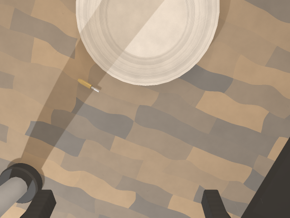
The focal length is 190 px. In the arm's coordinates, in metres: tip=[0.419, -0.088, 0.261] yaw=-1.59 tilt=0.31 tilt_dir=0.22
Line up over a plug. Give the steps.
Plug: pixel (87, 84)
Spot straight below the gripper: (149, 108)
Offset right in the image ≈ -0.122 m
Offset up in the image ≈ 0.046 m
Image right, in the arm's axes = (cos(yaw), sin(yaw)) = (cos(-1.59), sin(-1.59)) = (-0.019, -1.000)
Image up, in the arm's axes = (-sin(yaw), cos(yaw)) = (1.000, -0.019)
Move = offset right × image right + offset up × image up = -0.122 × (-0.019, -1.000) + 0.046 × (1.000, -0.019) = (0.048, 0.121) m
Goal = tip + move = (0.419, -0.088) + (0.048, 0.121) = (0.467, 0.033) m
Distance to move = √(0.048² + 0.121²) = 0.130 m
Lined up already (within 0.02 m)? 0.130 ≥ 0.02, so no
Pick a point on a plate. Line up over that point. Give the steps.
Plate: pixel (147, 36)
Spot straight below the gripper: (149, 108)
Offset right in the image ≈ -0.007 m
Offset up in the image ≈ 0.134 m
Image right, in the arm's axes = (cos(yaw), sin(yaw)) = (cos(-1.59), sin(-1.59)) = (-0.019, -1.000)
Image up, in the arm's axes = (-sin(yaw), cos(yaw)) = (1.000, -0.019)
Move = offset right × image right + offset up × image up = -0.007 × (-0.019, -1.000) + 0.134 × (1.000, -0.019) = (0.134, 0.004) m
Goal = tip + move = (0.419, -0.088) + (0.134, 0.004) = (0.553, -0.084) m
Distance to move = √(0.134² + 0.004²) = 0.134 m
Lined up already (within 0.02 m)? 0.134 ≥ 0.02, so no
